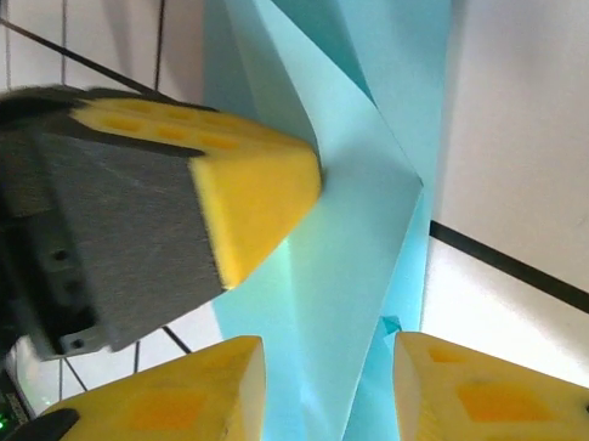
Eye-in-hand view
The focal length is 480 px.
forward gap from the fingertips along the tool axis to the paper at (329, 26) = 2.6 inches
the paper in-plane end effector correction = right by 0.0 inches, up by 2.1 inches
